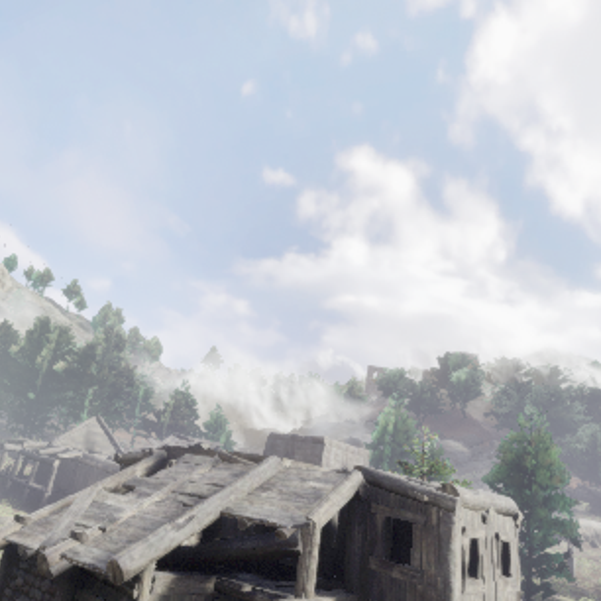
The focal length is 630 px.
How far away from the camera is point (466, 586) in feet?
48.1

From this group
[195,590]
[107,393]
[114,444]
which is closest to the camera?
[195,590]

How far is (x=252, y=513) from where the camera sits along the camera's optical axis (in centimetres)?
1443

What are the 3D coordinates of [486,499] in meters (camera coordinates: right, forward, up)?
(4.42, 16.33, -5.08)

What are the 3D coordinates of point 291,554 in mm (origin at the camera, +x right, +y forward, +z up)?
(-296, 13752, -5719)

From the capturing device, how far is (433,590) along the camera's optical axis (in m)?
14.4

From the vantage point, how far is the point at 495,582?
53.3 feet

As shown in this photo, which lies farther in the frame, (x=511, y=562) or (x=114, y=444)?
(x=114, y=444)

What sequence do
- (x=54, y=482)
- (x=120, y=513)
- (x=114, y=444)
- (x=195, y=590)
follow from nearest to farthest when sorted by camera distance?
1. (x=195, y=590)
2. (x=120, y=513)
3. (x=54, y=482)
4. (x=114, y=444)

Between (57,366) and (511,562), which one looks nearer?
(511,562)

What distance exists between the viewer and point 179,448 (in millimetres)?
19424

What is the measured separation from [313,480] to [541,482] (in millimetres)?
22778

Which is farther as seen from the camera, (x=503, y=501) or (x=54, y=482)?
(x=54, y=482)

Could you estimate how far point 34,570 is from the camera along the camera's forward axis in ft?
47.2

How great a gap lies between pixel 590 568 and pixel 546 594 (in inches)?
989

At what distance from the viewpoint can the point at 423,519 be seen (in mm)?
14881

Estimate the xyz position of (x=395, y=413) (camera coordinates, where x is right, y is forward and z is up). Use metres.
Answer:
(7.79, 56.95, -10.38)

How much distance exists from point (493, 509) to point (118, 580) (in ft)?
31.5

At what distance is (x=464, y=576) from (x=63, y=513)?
1001 centimetres

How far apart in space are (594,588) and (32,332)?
63.1 metres

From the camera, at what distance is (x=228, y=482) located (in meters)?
16.3

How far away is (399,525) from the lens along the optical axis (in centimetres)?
1750

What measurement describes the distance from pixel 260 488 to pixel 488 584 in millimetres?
5926
